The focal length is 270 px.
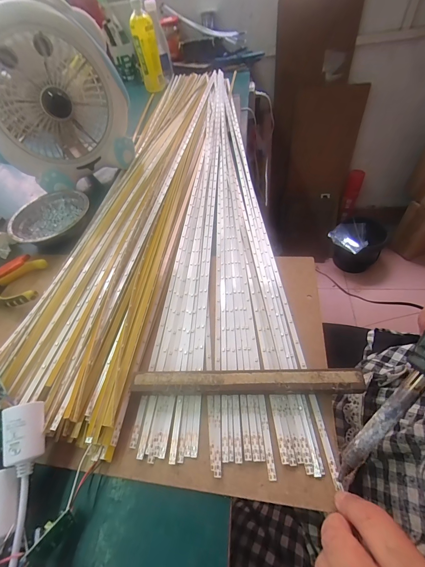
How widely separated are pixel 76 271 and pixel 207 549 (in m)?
0.316

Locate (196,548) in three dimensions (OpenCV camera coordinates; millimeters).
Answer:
(-12, 200, 205)

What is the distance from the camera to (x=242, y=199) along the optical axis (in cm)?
45.0

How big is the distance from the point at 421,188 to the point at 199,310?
46.52 inches

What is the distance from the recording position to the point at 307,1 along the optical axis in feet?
2.319

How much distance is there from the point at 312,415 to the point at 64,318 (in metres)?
0.278

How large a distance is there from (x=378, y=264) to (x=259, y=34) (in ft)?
3.119

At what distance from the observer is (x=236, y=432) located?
0.243m

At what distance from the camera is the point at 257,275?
0.350 m

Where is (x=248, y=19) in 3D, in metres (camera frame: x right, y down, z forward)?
(0.101, -0.741, 0.761)

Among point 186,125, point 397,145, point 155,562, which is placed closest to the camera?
point 155,562

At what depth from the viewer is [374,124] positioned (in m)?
1.060

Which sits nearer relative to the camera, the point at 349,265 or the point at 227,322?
the point at 227,322

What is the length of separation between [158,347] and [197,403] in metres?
0.077

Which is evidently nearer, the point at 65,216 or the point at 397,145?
the point at 65,216

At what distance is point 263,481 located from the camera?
8.74 inches

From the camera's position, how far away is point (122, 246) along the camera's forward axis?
14.83 inches

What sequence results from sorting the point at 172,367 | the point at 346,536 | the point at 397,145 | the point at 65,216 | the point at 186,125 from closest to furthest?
the point at 346,536 < the point at 172,367 < the point at 65,216 < the point at 186,125 < the point at 397,145

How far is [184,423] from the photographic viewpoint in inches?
10.03

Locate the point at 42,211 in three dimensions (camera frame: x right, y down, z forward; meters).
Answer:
(-0.294, -0.124, 0.467)

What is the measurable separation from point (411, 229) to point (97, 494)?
4.485ft

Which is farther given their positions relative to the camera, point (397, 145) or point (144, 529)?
point (397, 145)

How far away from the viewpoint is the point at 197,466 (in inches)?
9.18
